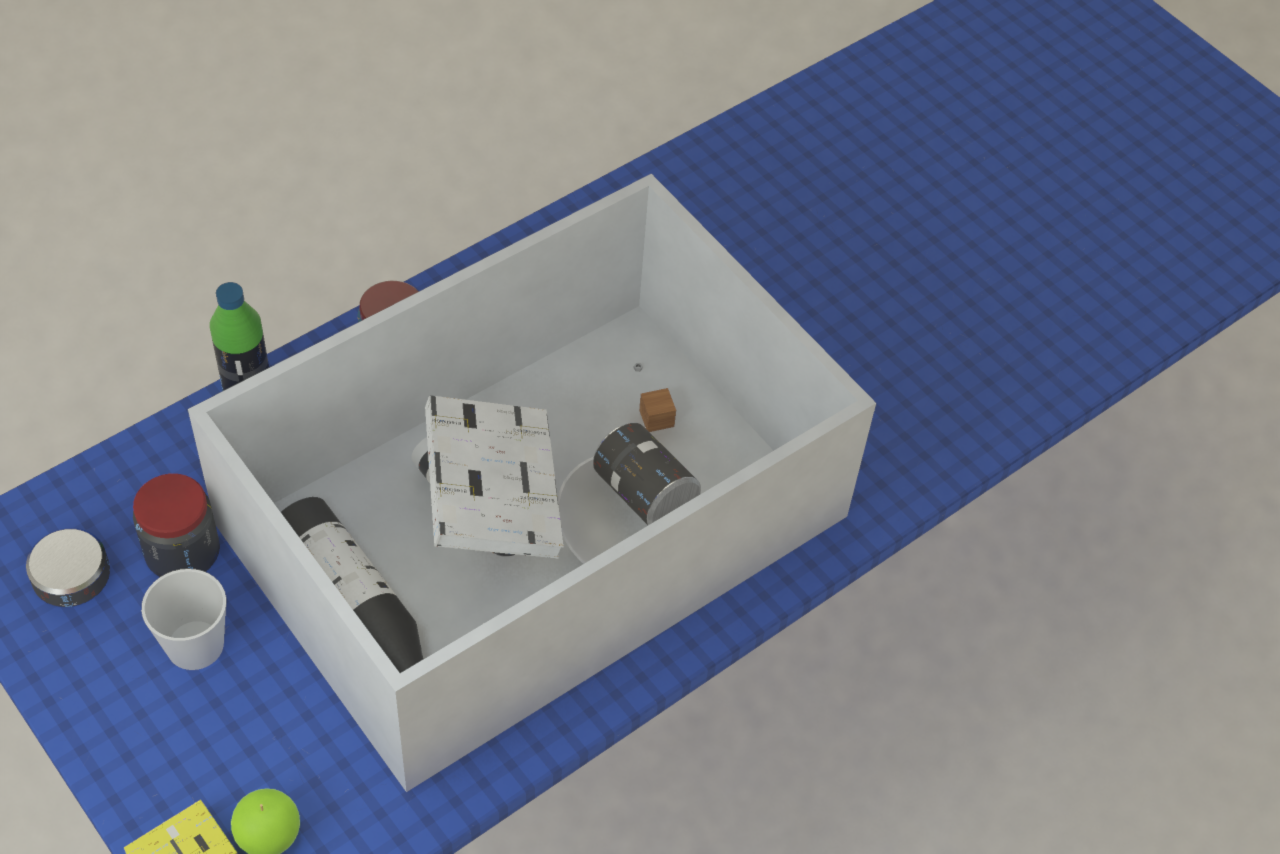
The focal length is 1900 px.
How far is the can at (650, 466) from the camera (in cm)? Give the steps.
True size ≈ 7.2 cm
Opposite edges: (621, 496), (667, 450)
Apparent size = sqrt((667 - 621)^2 + (496 - 450)^2) = 65 px
Distance from the camera = focal length * true size / apparent size = 1900 * 7.2 / 65 = 210.5 cm
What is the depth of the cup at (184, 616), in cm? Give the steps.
True size ≈ 10.5 cm
Opposite edges: (184, 569), (184, 668)
Apparent size = 668 - 569 = 99 px
Distance from the camera = focal length * true size / apparent size = 1900 * 10.5 / 99 = 201.5 cm
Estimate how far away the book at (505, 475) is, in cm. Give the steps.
True size ≈ 13.6 cm
Opposite edges: (430, 480), (553, 472)
Apparent size = sqrt((553 - 430)^2 + (480 - 472)^2) = 123 px
Distance from the camera = focal length * true size / apparent size = 1900 * 13.6 / 123 = 210.1 cm
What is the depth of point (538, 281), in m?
2.184
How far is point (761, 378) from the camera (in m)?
2.182
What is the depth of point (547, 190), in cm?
329.9
